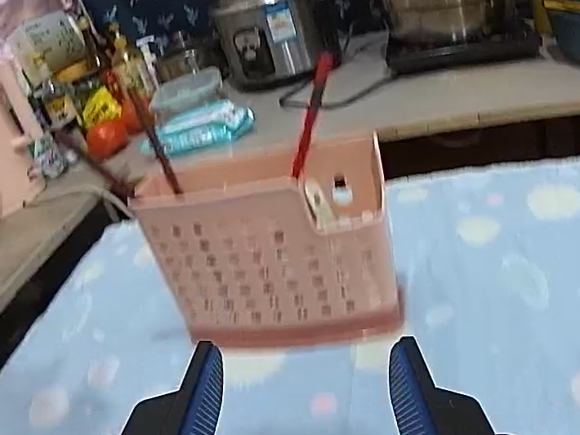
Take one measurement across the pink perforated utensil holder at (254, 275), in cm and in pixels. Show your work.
Real span: about 15.6 cm
Edges: (250, 152), (283, 346)
Span in the image = sqrt((283 - 250)^2 + (346 - 152)^2) = 197 px
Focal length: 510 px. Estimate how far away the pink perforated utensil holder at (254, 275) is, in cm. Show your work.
Distance from the camera = focal length * real span / span in the image = 510 * 15.6 / 197 = 40.4 cm
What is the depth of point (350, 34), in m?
1.226
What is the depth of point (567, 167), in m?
0.523
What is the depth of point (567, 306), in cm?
35.3
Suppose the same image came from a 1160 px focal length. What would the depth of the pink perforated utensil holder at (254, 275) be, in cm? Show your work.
Distance from the camera = focal length * real span / span in the image = 1160 * 15.6 / 197 = 91.9 cm
